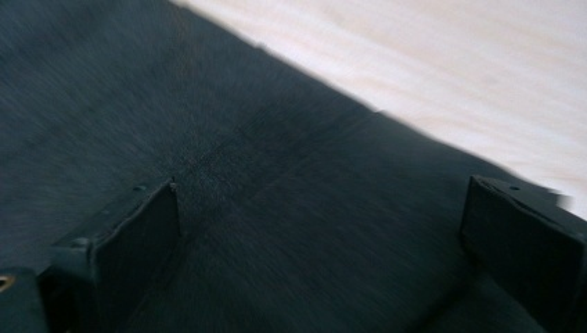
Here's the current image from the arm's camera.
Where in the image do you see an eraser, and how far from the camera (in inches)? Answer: Eraser not visible
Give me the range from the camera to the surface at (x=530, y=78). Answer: Approximately 6.0 in
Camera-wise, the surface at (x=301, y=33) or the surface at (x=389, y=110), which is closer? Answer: The surface at (x=389, y=110)
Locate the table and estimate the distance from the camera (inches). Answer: (x=449, y=77), 6.1 in
